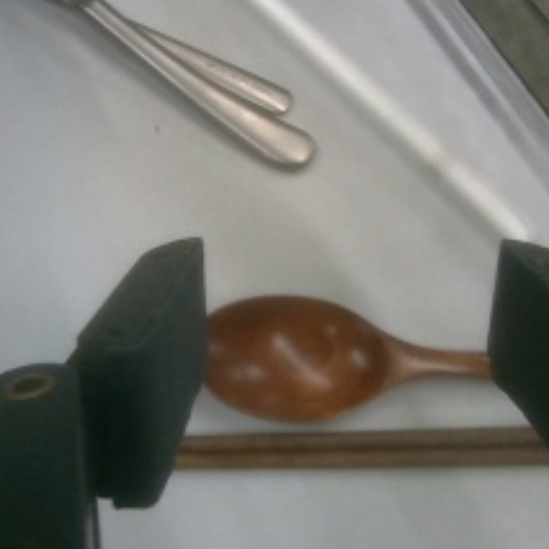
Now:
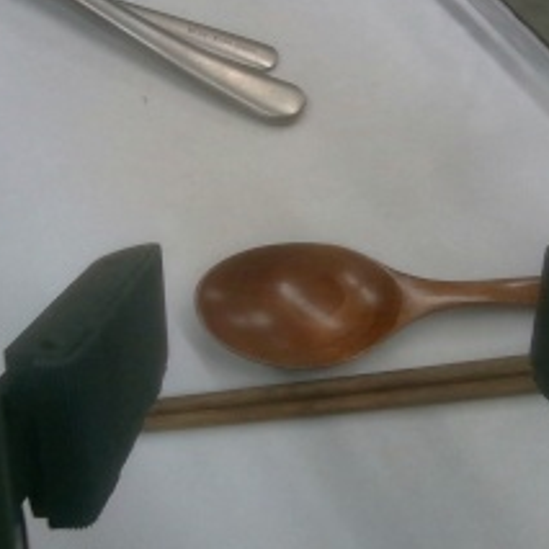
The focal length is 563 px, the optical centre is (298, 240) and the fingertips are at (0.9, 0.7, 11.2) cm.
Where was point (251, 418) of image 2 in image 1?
[232, 466]
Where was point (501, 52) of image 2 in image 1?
[508, 121]
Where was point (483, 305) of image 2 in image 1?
[463, 375]
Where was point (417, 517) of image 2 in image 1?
out of view
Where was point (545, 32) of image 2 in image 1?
out of view
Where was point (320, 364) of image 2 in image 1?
[304, 420]
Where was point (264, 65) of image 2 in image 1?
[277, 109]
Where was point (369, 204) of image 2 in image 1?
[367, 262]
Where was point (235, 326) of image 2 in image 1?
[228, 375]
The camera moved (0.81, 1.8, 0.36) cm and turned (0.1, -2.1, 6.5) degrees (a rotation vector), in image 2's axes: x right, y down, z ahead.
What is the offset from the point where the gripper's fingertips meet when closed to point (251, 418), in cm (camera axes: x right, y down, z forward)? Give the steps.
Same point in image 1: (232, 466)
Lens distortion: small
Corrected for the turn = (232, 466) rotated by (-0.1, 2.1, -6.5) degrees = (279, 471)
Shift in y = 471 - 418 = 53 px
Pixels from centre = 471 - 240 = 231 px
Depth = (focal length * move down - pixels from centre * move ahead) / shift = (563 * 1.8 - 231 * 0.36) / 53 = (1013.4 - 83.16) / 53 = 930.24 / 53 = 17.6 cm
Right of the camera = (x - centre x) * depth / focal length = (251 - 298) * 17.6 / 563 = -1.5 cm
Down from the camera = (y - centre y) * depth / focal length = (418 - 240) * 17.6 / 563 = 5.6 cm
From the fingertips = (right, down, depth) - fingertips = (-1.5, 5.6, 17.6) - (0.9, 0.7, 11.2) = (-2.4, 4.9, 6.4) cm
Between the fingers? no
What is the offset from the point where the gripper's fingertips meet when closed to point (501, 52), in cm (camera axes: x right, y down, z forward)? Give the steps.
Same point in image 1: (508, 121)
Lens distortion: small
Corrected for the turn = (508, 121) rotated by (-0.1, 2.1, -6.5) degrees = (517, 96)
Shift in y = 96 - 52 = 44 px
Pixels from centre = 96 - 240 = -144 px
Depth = (focal length * move down - pixels from centre * move ahead) / shift = (563 * 1.8 - (-144) * 0.36) / 44 = (1013.4 - (-51.84)) / 44 = 1065.24 / 44 = 24.2 cm
Right of the camera = (x - centre x) * depth / focal length = (501 - 298) * 24.2 / 563 = 8.7 cm
Down from the camera = (y - centre y) * depth / focal length = (52 - 240) * 24.2 / 563 = -8.1 cm
From the fingertips = (right, down, depth) - fingertips = (8.7, -8.1, 24.2) - (0.9, 0.7, 11.2) = (7.8, -8.8, 13.0) cm
Between the fingers? no
